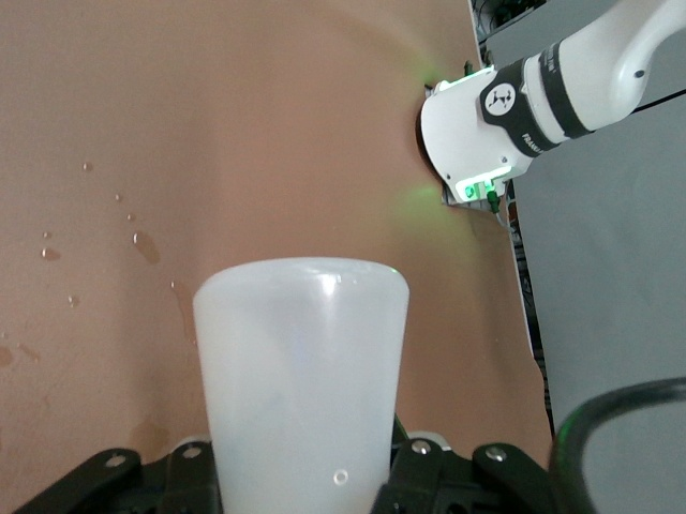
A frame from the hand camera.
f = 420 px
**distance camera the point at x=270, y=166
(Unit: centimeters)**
It's about 39.4 cm away.

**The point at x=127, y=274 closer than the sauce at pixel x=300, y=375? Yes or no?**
No.

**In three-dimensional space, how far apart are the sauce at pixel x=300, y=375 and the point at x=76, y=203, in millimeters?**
It comes to 248 mm.

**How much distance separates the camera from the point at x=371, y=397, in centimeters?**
Somewhere near 11.6 cm.

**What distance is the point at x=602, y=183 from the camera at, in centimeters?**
Roughly 111.9 cm.

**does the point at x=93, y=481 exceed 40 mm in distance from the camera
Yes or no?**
Yes.

